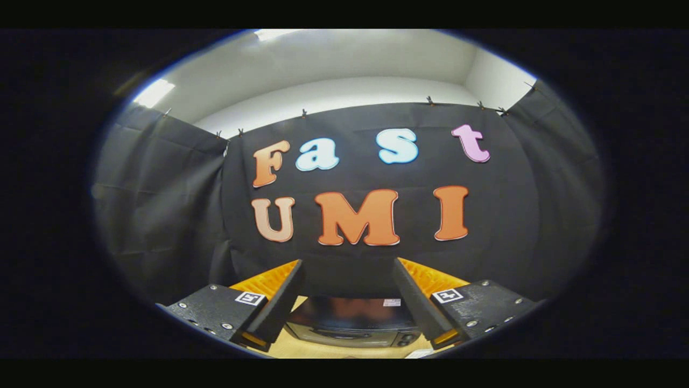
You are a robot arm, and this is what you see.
Query: Of the surface at (367, 122) and the surface at (447, 147), which sits deeper in the scene?
Result: The surface at (367, 122)
Query: Nearer to camera: the surface at (476, 114), or the surface at (237, 141)?
Result: The surface at (476, 114)
Query: how much further is the surface at (232, 224) than the surface at (374, 209) from the cam
Result: About 221 mm
